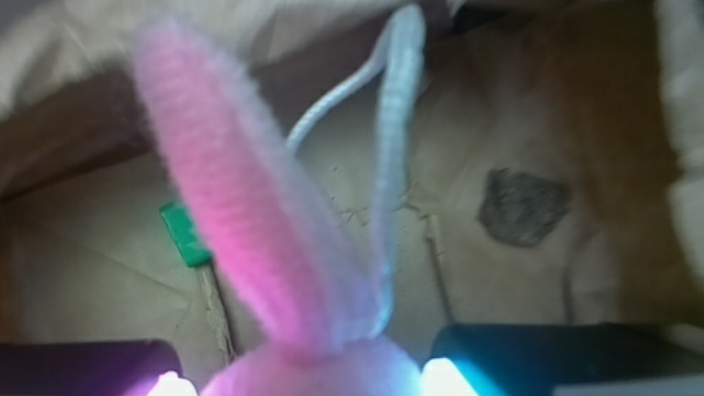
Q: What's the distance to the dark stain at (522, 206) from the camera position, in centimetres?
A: 19.2 centimetres.
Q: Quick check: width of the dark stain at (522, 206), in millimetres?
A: 34 millimetres.
